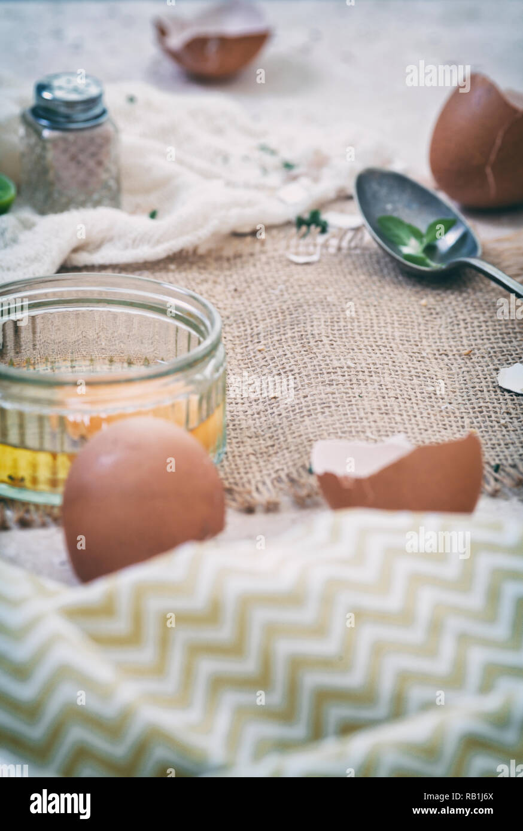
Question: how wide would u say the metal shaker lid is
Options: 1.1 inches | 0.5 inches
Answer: 1.1 inches

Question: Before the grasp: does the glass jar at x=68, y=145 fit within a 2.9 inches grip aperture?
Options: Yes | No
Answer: Yes

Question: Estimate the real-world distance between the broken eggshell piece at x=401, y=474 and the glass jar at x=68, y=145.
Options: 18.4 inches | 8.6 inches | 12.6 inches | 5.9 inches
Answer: 8.6 inches

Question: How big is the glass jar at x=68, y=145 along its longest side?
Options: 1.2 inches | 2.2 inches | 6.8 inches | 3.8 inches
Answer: 2.2 inches

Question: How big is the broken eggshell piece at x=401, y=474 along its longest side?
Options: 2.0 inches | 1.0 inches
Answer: 2.0 inches

